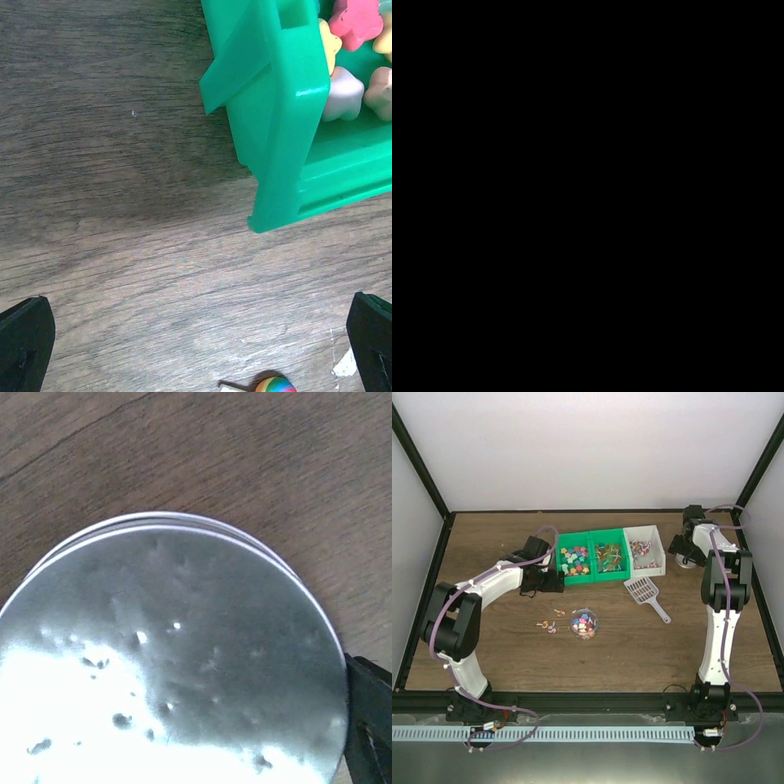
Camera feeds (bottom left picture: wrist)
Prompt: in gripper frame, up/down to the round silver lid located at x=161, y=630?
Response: Up: 21 mm.

